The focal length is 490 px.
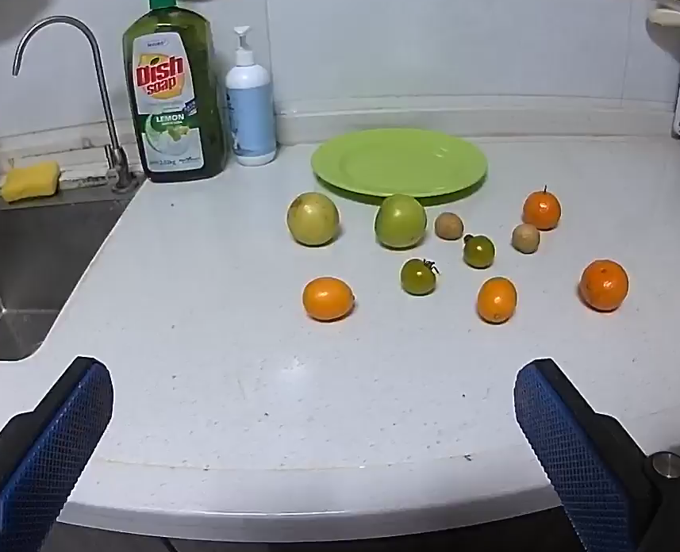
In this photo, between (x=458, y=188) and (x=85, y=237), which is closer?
(x=458, y=188)

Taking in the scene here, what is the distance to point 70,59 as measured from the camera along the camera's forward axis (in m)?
0.615

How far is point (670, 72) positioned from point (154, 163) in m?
0.876

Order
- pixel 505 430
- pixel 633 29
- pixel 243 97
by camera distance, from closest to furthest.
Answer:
pixel 505 430 → pixel 243 97 → pixel 633 29

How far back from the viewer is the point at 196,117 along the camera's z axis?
56.7 centimetres

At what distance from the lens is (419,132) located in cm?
67.6

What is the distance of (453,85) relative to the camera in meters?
0.687

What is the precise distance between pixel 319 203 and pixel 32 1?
57.6 centimetres

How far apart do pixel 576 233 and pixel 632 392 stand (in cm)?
22.3

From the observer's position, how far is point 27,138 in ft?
2.224

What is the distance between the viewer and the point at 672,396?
0.287 meters

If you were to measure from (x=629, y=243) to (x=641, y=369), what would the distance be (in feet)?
0.632

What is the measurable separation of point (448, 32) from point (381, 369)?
0.534 metres

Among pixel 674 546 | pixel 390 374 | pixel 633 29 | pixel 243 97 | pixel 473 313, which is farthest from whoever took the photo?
pixel 633 29

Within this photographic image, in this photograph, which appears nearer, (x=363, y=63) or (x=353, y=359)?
(x=353, y=359)

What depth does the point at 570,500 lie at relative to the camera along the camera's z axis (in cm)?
8.4

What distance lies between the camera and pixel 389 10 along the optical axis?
618 millimetres

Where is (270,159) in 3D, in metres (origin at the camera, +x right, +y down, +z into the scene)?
(-0.096, -0.161, 0.654)

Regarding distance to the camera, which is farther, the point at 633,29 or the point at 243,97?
the point at 633,29

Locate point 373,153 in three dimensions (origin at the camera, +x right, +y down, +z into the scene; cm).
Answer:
(4.7, -16.8, 65.5)

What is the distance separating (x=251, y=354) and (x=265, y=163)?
36.7 cm

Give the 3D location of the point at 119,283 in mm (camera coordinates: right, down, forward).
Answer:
(-208, 11, 428)

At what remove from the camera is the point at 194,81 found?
0.541 meters
